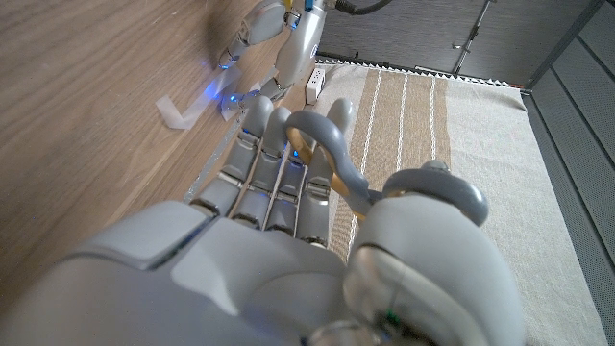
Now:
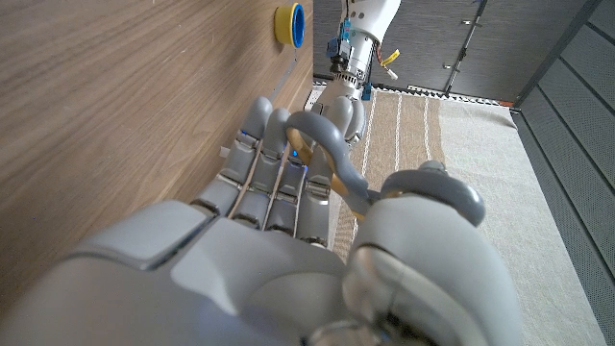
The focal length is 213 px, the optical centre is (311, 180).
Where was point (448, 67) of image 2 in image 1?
[458, 47]
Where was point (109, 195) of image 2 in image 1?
[99, 164]
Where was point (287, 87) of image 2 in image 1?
hidden
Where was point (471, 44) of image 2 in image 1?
[484, 22]
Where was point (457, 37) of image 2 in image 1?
[470, 13]
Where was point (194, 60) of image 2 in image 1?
[187, 24]
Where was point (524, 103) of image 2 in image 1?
[536, 86]
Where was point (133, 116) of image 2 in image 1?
[121, 81]
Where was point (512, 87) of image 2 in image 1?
[525, 70]
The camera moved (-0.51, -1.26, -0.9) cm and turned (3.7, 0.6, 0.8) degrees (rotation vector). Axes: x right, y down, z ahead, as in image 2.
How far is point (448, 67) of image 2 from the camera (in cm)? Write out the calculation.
Same point in image 1: (458, 47)
Lens distortion: small, but non-square pixels can throw off triangulation
Depth ≈ 180.5 cm
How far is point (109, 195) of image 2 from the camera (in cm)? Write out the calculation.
Same point in image 1: (99, 164)
Lens distortion: small
Without the rotation = (99, 164) rotated by (-3.7, -0.6, -0.8) degrees = (95, 181)
Shift in x = 95 - 109 = -14 px
Pixels from centre = 95 - 311 = -216 px
Depth = (focal length × move right - pixels from centre × move ahead) / shift = (213 × (-0.51) - (-216) × (-0.9)) / (-14) = (-108.63 - 194.4) / (-14) = -303.03 / (-14) = 21.6 cm
